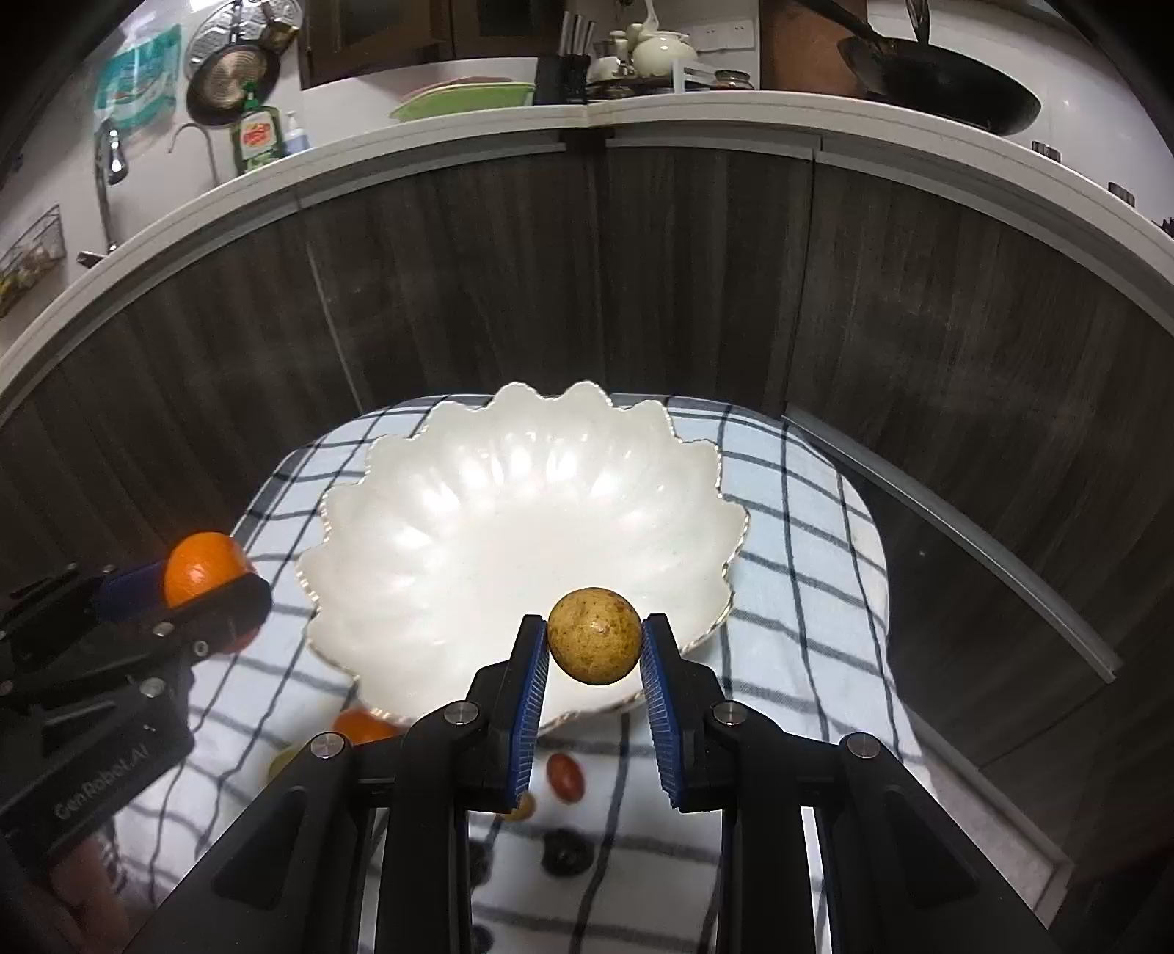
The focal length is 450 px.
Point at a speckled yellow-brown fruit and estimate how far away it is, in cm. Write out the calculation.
Location: (595, 635)
Edge pixels: (593, 587), (597, 685)
Span in the image = √((597 - 593)² + (685 - 587)²) = 98 px
Physical span ≈ 2.6 cm
Depth = focal length · physical span / span in the image = 450 · 2.6 / 98 = 11.9 cm
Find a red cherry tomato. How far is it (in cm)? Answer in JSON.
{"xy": [566, 776], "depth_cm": 20.5}
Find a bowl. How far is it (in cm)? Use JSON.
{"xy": [507, 507], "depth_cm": 36.0}
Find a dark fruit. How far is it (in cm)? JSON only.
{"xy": [567, 852], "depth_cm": 16.9}
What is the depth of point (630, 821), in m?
0.195
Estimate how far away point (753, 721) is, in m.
0.075
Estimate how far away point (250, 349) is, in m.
0.436
